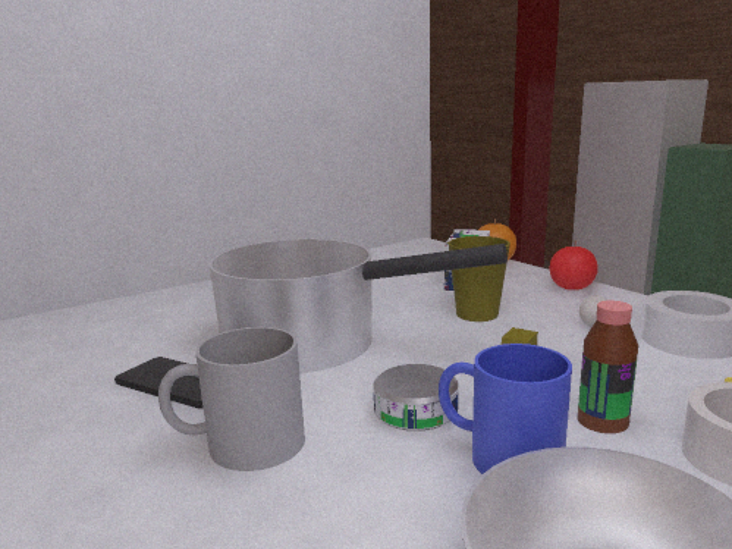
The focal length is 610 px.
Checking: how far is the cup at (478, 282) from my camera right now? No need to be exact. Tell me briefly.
Close to 82 cm.
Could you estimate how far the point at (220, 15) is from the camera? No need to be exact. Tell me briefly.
Depth: 101 cm.
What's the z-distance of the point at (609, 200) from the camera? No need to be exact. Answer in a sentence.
I'd say 224 cm.
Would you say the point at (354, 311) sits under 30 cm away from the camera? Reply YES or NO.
NO
